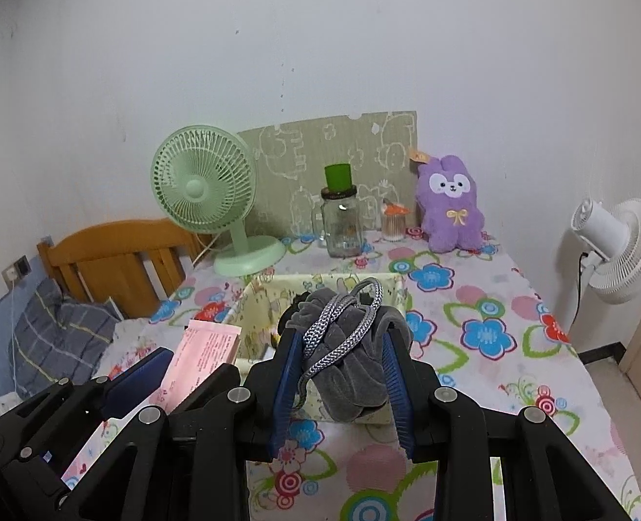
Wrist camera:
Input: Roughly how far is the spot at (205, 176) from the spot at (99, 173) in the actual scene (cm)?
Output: 59.1
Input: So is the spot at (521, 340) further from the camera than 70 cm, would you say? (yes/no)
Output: No
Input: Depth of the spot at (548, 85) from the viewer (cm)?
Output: 48.2
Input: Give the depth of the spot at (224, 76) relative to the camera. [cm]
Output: 59.3
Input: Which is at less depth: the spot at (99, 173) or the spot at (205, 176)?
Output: spot at (205, 176)
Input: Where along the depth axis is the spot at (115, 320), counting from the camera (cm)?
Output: 85.9
